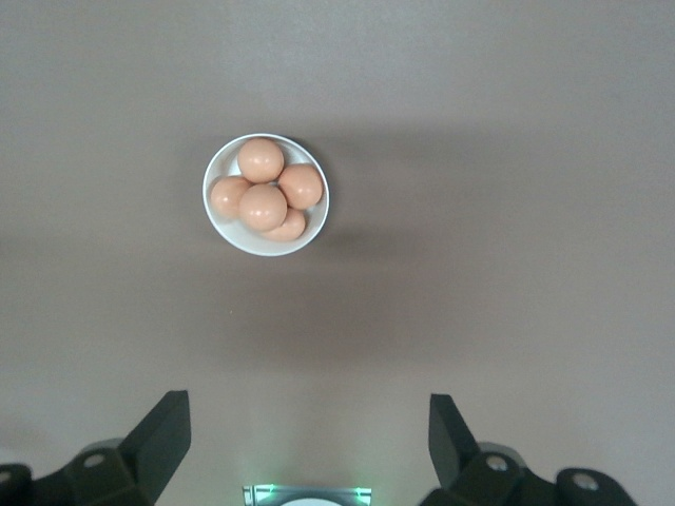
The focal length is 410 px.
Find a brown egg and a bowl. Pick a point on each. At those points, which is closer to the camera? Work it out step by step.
Brown egg: pixel (258, 157), depth ≈ 35.7 cm
Bowl: pixel (235, 232), depth ≈ 40.2 cm
Comparison: 35.7 < 40.2
Closer to the camera: brown egg
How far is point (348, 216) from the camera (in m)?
0.432
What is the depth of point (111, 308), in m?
0.482
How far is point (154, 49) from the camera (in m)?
0.367
